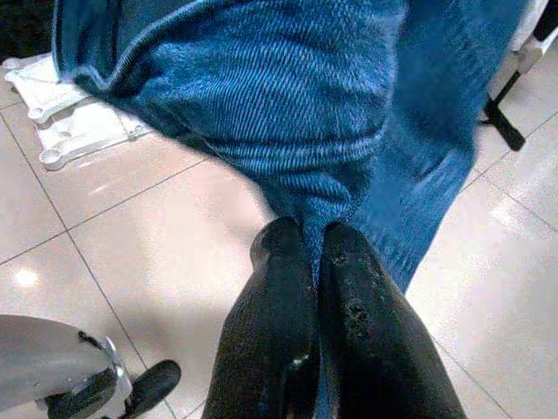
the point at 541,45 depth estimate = 86.5 cm
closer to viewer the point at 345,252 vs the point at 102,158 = the point at 345,252
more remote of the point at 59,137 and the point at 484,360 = the point at 59,137
